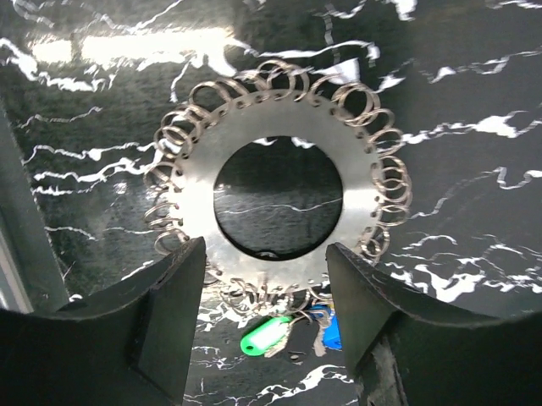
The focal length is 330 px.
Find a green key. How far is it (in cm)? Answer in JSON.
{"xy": [268, 334], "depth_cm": 25.4}
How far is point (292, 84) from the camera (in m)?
0.192
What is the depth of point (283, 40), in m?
0.185
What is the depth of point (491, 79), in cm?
20.3
